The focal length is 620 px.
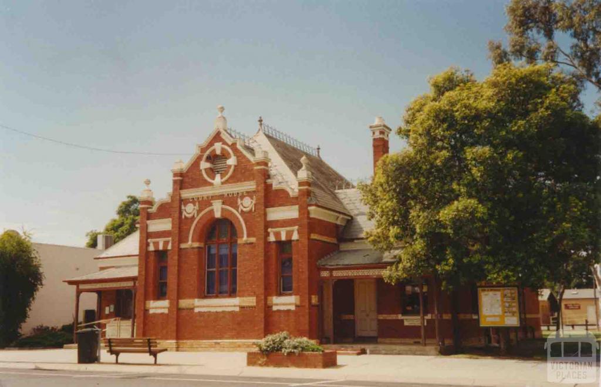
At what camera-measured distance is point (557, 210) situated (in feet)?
61.7

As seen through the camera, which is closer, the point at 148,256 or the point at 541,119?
the point at 541,119

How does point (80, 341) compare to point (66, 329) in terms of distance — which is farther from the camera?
point (66, 329)

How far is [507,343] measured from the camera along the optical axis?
21953 mm

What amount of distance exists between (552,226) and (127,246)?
25020 millimetres

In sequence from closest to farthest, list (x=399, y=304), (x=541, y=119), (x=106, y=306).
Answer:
1. (x=541, y=119)
2. (x=399, y=304)
3. (x=106, y=306)

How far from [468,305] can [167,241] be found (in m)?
13.8

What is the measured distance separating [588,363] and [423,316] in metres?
7.20

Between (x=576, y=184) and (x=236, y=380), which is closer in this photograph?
(x=236, y=380)

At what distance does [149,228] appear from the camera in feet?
97.3

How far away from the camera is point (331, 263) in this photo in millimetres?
25375

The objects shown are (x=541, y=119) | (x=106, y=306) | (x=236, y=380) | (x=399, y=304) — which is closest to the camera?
(x=236, y=380)

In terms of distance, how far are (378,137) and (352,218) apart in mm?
4836

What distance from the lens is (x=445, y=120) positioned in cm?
2094

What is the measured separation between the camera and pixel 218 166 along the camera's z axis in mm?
28547

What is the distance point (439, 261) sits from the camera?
2097 centimetres

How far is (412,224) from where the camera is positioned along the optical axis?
843 inches

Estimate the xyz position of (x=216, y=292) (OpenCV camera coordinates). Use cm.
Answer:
(-376, 441, 2766)

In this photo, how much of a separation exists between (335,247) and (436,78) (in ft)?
30.3

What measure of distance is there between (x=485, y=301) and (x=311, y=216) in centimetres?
804

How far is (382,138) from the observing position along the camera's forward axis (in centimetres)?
3147

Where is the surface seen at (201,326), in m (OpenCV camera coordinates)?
(-4.40, 5.87, 27.38)

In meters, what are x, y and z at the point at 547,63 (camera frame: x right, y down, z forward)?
(8.48, -4.44, 21.20)
